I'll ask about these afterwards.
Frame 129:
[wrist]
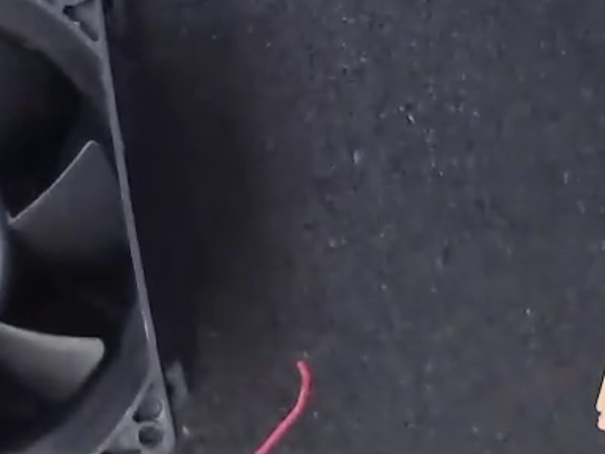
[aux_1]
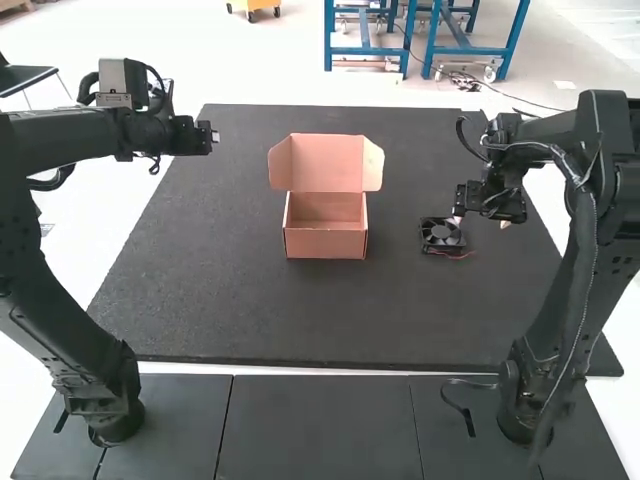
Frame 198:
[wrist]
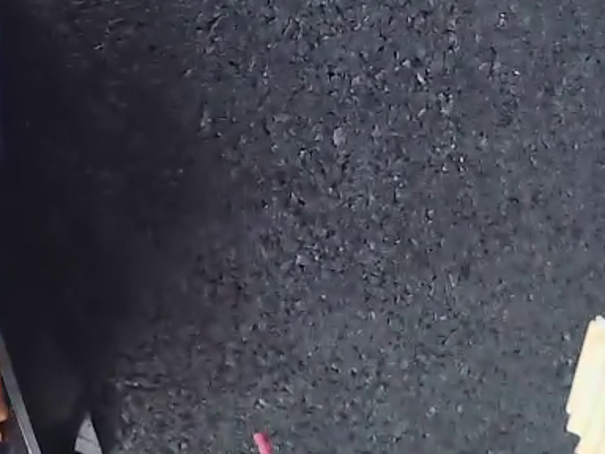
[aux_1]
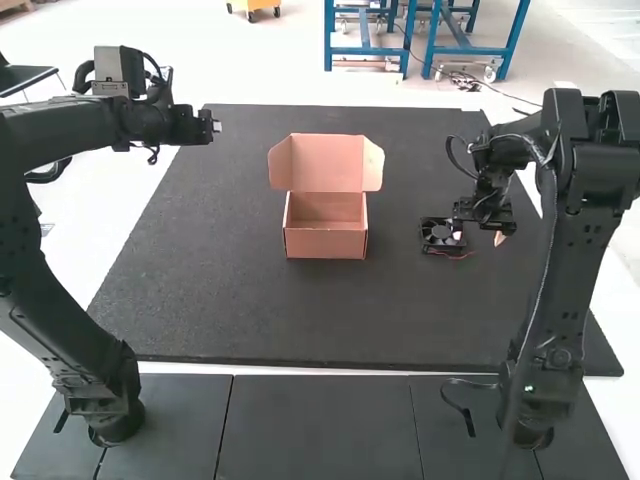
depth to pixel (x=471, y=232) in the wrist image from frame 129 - 18.6 centimetres
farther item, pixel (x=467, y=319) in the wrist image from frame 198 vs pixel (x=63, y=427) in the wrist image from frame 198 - pixel (x=467, y=319) in the wrist image from frame 198
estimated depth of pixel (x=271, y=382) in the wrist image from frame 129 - 18.8 centimetres
